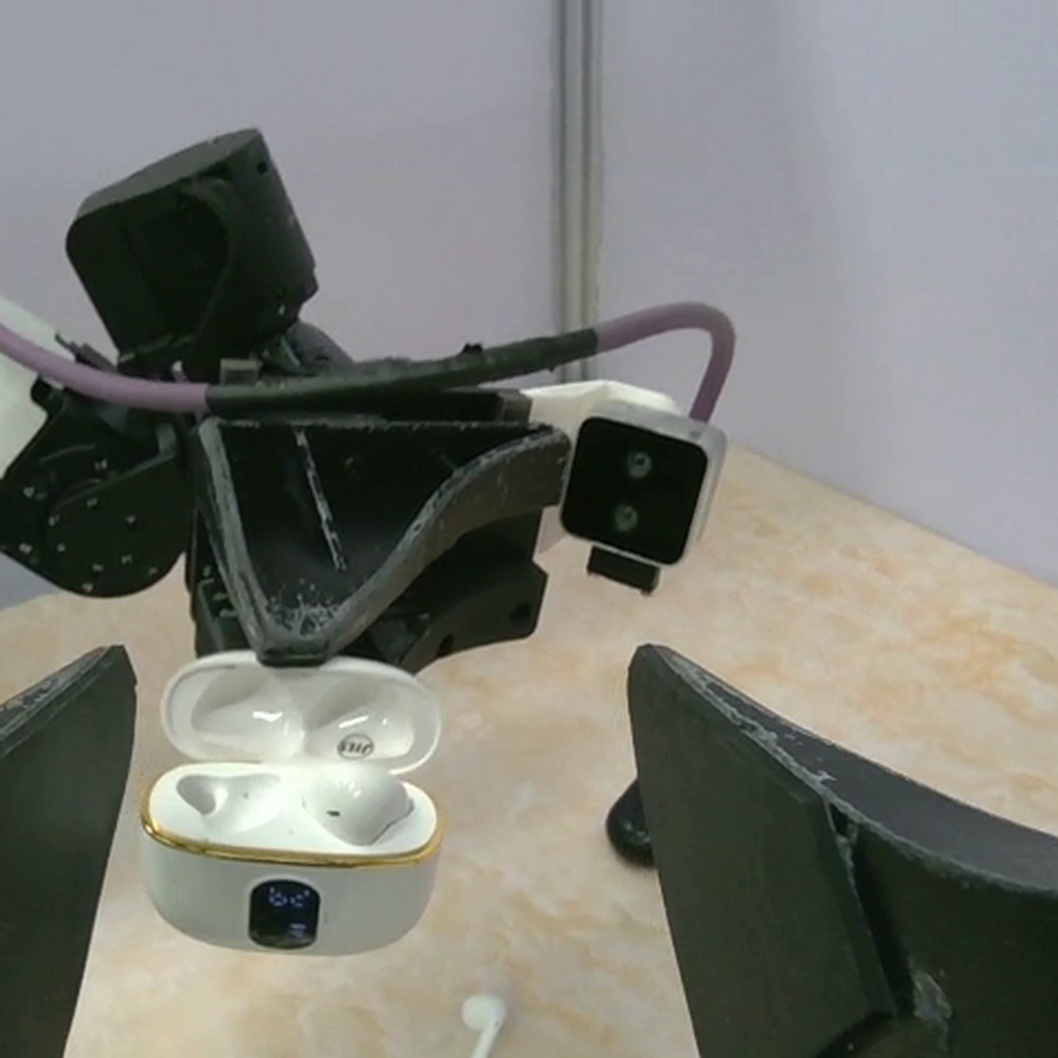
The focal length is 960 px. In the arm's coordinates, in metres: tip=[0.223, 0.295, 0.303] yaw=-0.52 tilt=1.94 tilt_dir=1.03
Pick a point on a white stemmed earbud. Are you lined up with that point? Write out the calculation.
White stemmed earbud: at (358, 803)
Spot straight below the gripper: (397, 837)
Error right in the picture ≈ -0.007 m
Error up in the picture ≈ 0.005 m
Picture right, in the arm's axes = (cos(yaw), sin(yaw)) = (cos(-0.52), sin(-0.52)) = (0.868, -0.497)
Picture up, in the arm's axes = (-sin(yaw), cos(yaw)) = (0.497, 0.868)
Move = error right × picture right + error up × picture up = -0.007 × (0.868, -0.497) + 0.005 × (0.497, 0.868) = (-0.004, 0.008) m
New position = tip + move = (0.223, 0.295) + (-0.004, 0.008) = (0.219, 0.303) m
Length of the move = √((-0.004)² + 0.008²) = 0.009 m
Lined up (within 0.02 m)? 0.009 < 0.02, so yes
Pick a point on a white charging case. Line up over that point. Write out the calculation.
White charging case: at (261, 882)
Spot straight below the gripper: (397, 837)
Error right in the picture ≈ -0.022 m
Error up in the picture ≈ -0.007 m
Picture right, in the arm's axes = (cos(yaw), sin(yaw)) = (cos(-0.52), sin(-0.52)) = (0.868, -0.497)
Picture up, in the arm's axes = (-sin(yaw), cos(yaw)) = (0.497, 0.868)
Move = error right × picture right + error up × picture up = -0.022 × (0.868, -0.497) + (-0.007) × (0.497, 0.868) = (-0.023, 0.005) m
New position = tip + move = (0.223, 0.295) + (-0.023, 0.005) = (0.200, 0.300) m
Length of the move = √((-0.023)² + 0.005²) = 0.024 m
Lined up before moving (within 0.02 m)? 0.024 ≥ 0.02, so no
